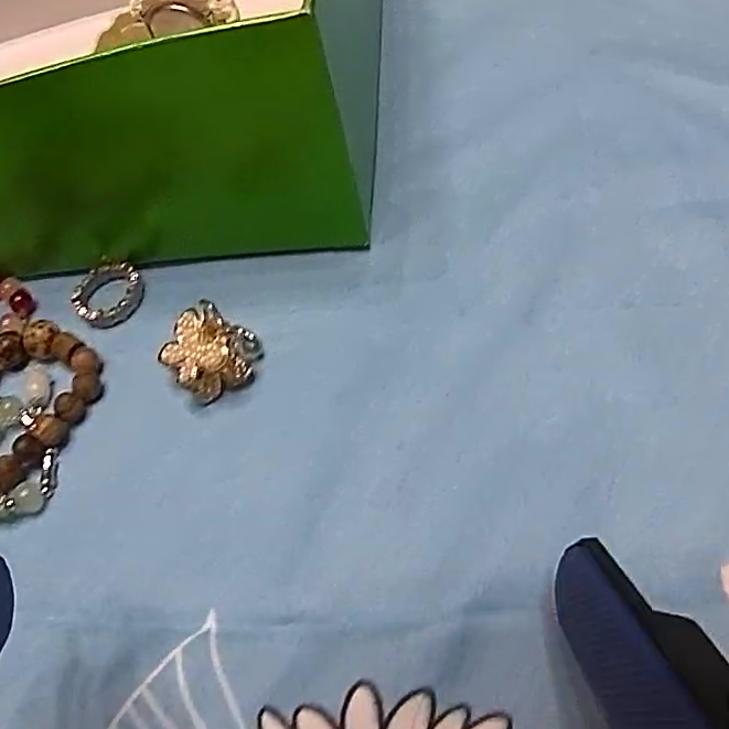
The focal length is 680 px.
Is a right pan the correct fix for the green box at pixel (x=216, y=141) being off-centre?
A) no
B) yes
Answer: A) no
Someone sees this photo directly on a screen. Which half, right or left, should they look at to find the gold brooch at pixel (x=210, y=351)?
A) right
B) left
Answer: B) left
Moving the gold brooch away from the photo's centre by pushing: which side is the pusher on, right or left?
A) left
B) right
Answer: B) right
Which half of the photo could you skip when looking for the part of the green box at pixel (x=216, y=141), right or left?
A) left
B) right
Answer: B) right
